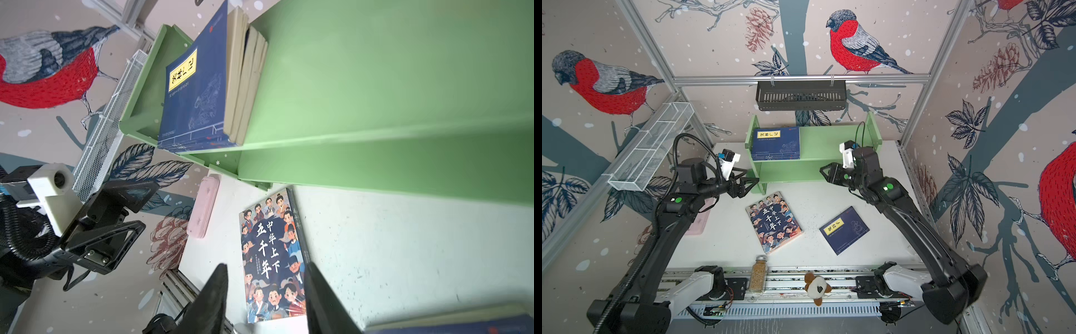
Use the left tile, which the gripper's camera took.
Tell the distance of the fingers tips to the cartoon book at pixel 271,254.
14.1 inches.
